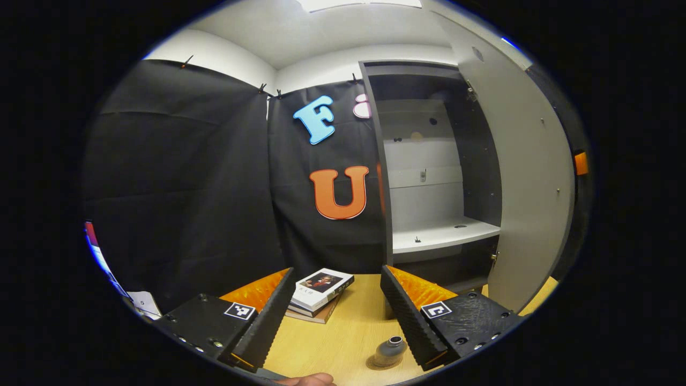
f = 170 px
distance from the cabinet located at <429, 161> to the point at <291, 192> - 702 mm
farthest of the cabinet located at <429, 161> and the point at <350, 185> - The point at <350, 185>
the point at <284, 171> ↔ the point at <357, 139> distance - 442 mm
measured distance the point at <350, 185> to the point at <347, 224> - 226 mm
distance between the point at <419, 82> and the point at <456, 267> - 754 mm
